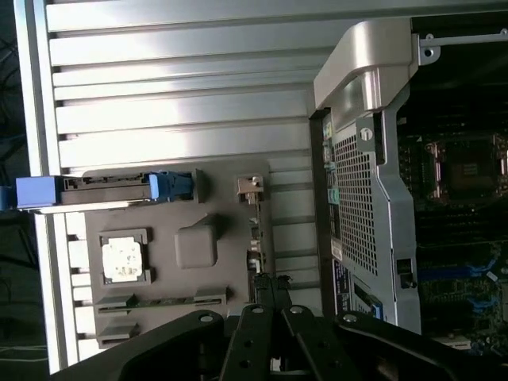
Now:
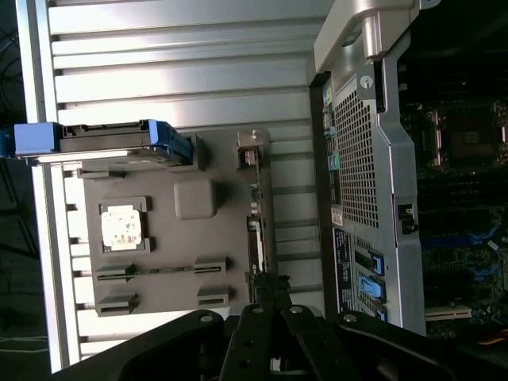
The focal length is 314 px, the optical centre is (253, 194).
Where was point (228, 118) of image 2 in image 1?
[229, 149]
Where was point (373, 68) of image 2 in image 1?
[373, 120]
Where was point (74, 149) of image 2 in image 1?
[75, 201]
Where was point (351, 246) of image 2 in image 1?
[350, 278]
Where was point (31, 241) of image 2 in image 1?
[31, 250]
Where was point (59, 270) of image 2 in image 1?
[60, 299]
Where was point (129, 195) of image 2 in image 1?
[130, 227]
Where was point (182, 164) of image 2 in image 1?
[183, 199]
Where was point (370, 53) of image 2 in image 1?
[369, 107]
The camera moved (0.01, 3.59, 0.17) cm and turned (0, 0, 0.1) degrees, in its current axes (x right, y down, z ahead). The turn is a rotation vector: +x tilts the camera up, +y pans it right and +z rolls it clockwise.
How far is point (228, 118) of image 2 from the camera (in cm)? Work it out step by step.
Same point in image 1: (229, 149)
Lens distortion: small
Without the rotation = (229, 149) rotated by (0, 0, -0.1) degrees = (229, 149)
Shift in y = 149 − 118 = 31 px
Pixels from centre = 149 − 194 = -45 px
Depth = (focal length × move down − pixels from centre × move ahead) ÷ shift = (314 × 3.59 − (-45) × 0.17) ÷ 31 = (1127.26 − (-7.65)) ÷ 31 = 1134.91 ÷ 31 = 36.6 cm
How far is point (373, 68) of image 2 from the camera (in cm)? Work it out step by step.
Same point in image 1: (373, 120)
Lens distortion: small
Without the rotation = (373, 120) rotated by (0, 0, -0.1) degrees = (373, 120)
Shift in y = 120 − 68 = 52 px
Pixels from centre = 120 − 194 = -74 px
Depth = (focal length × move down − pixels from centre × move ahead) ÷ shift = (314 × 3.59 − (-74) × 0.17) ÷ 52 = (1127.26 − (-12.58)) ÷ 52 = 1139.84 ÷ 52 = 21.9 cm
